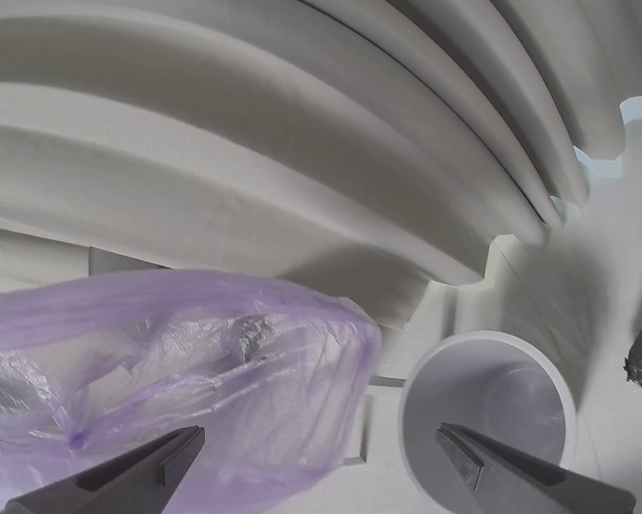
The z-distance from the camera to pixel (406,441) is 27.6 cm.
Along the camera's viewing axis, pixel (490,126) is 25.2 cm out.
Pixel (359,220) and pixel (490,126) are 22.0 cm apart.
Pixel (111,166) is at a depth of 31.3 cm.
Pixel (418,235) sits 38.8 cm from the camera.
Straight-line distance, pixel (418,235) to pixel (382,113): 19.4 cm.
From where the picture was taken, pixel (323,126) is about 31.8 cm away.
